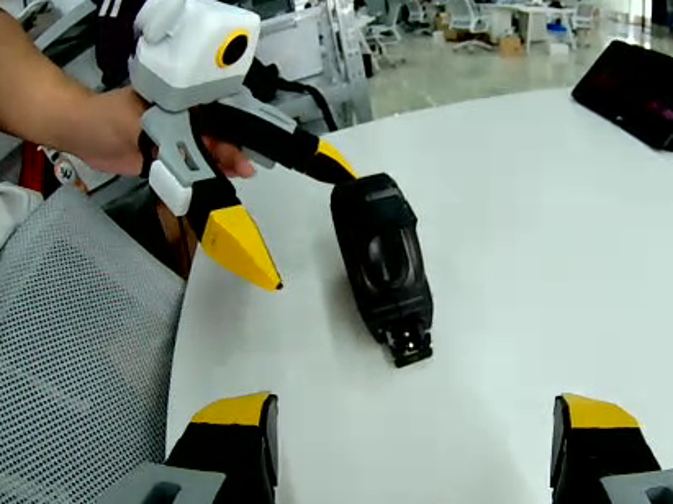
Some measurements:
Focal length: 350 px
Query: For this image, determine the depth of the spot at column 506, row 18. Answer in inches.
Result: 129.2 in.
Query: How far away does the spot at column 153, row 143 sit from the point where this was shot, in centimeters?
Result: 17.8 cm.
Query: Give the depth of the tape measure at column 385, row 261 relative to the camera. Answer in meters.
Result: 0.195 m.
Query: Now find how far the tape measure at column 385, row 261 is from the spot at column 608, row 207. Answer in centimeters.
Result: 22.6 cm.
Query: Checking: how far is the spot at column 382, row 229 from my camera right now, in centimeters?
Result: 19.5 cm.
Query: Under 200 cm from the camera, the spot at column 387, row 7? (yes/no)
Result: No.
